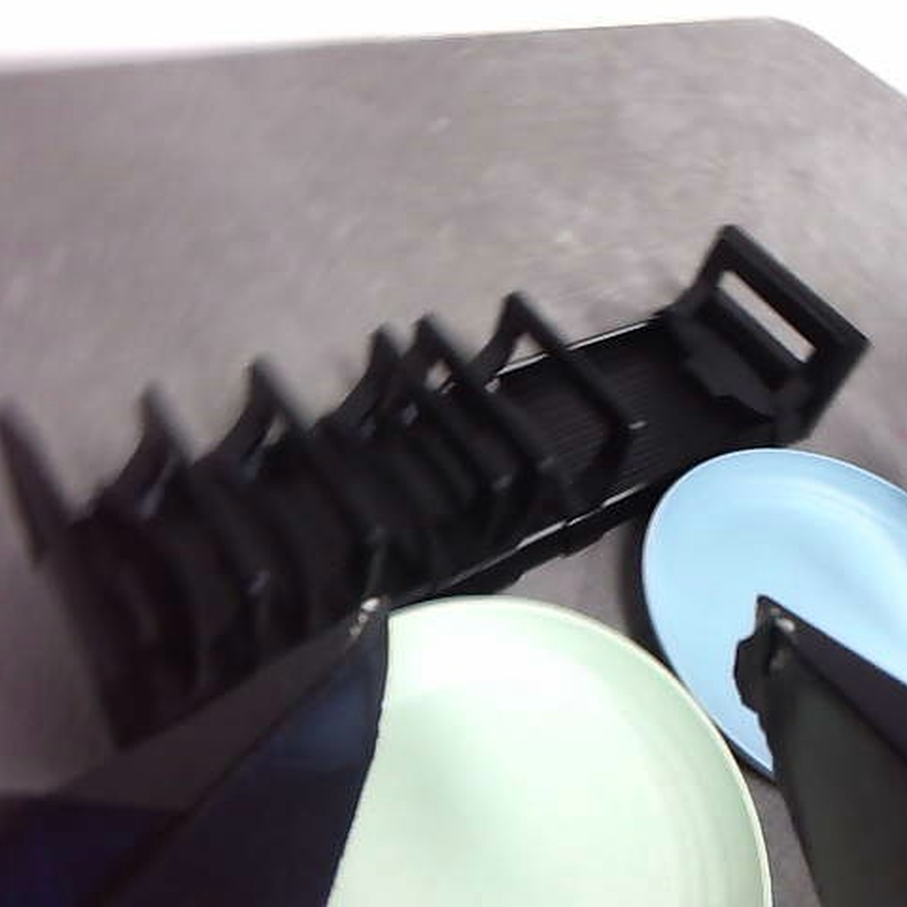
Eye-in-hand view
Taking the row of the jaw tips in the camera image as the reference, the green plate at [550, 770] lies below it.
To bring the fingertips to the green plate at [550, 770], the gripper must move 0.3in to the left, 7.0in down and 6.9in forward.
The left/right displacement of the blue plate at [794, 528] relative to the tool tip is 4.9in to the right.
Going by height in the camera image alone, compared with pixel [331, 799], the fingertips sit higher.
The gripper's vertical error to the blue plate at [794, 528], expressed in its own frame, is 5.3in down.
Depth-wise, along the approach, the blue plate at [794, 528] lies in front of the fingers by 12.7in.
